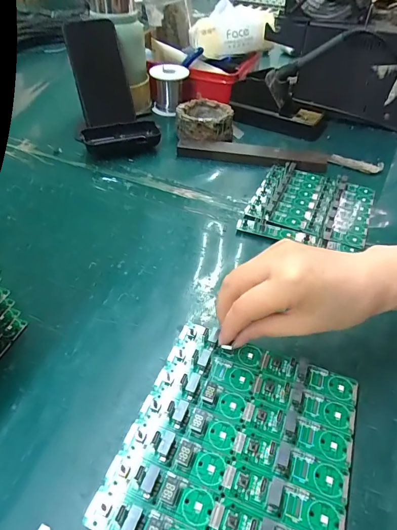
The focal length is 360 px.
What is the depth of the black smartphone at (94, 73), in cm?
52.9
